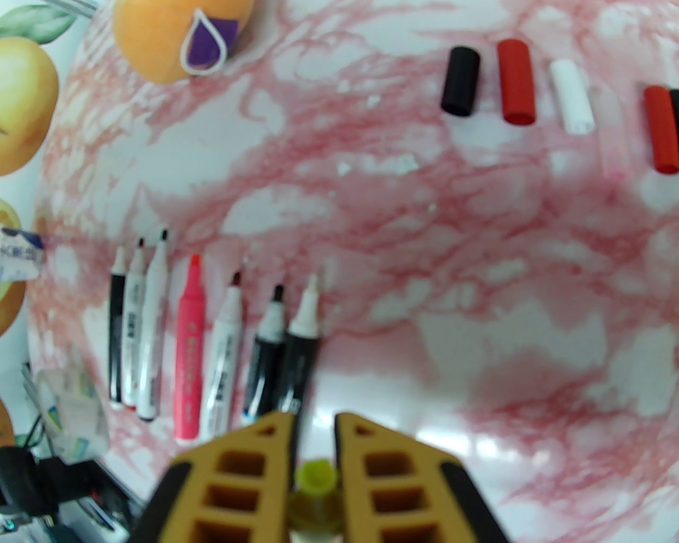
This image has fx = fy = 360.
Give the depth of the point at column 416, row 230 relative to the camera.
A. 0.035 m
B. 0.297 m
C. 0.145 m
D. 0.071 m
C

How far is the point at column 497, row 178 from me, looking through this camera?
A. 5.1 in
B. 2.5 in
A

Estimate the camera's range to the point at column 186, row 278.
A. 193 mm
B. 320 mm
A

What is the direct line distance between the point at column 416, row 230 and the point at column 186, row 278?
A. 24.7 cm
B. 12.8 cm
B

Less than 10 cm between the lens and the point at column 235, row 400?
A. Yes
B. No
B

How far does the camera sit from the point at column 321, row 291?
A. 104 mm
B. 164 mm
B

